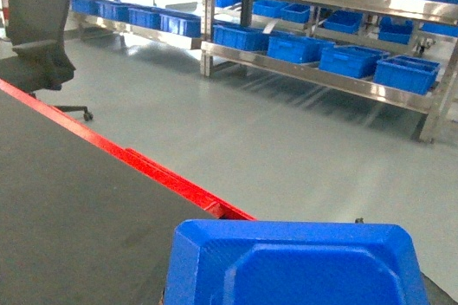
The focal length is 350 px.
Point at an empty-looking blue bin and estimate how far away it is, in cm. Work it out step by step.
Pixel: (261, 292)
Endpoints: (165, 292), (425, 292)
Apparent span = 425 - 165 = 260 px
Real span: about 4.9 cm
Depth = focal length * real span / apparent span = 350 * 4.9 / 260 = 6.6 cm
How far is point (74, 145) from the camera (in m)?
0.642
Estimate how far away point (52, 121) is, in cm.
71.8
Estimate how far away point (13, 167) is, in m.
0.568
